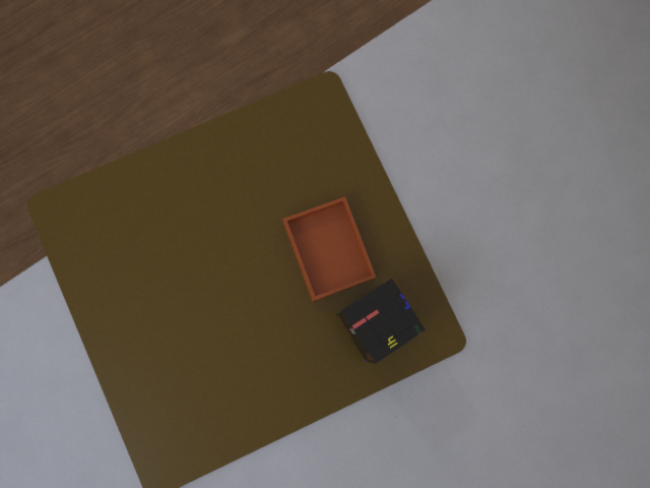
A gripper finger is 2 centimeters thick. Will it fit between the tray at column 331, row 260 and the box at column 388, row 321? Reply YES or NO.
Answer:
NO
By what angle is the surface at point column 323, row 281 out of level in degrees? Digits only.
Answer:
0
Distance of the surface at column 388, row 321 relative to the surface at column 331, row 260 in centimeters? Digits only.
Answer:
13
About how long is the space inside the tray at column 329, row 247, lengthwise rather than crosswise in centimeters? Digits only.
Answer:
10
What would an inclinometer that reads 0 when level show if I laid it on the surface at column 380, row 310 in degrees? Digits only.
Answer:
0
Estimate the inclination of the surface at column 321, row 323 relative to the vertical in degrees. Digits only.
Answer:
90
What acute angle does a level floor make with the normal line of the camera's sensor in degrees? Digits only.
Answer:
81
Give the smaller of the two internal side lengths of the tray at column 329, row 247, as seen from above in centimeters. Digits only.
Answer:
7
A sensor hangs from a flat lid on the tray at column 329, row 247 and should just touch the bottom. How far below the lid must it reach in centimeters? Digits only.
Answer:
2
